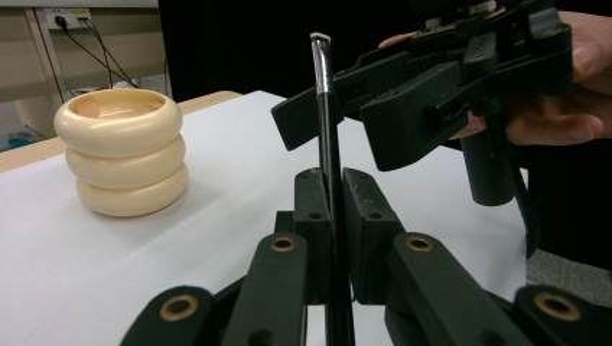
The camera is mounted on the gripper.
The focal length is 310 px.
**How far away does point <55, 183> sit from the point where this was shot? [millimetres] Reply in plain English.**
The camera is 331 millimetres from point <55, 183>.

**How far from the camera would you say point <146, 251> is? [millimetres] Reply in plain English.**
I'd estimate 267 millimetres.

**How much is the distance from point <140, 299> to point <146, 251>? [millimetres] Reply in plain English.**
Roughly 48 millimetres.

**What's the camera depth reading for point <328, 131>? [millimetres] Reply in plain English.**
Close to 134 millimetres.

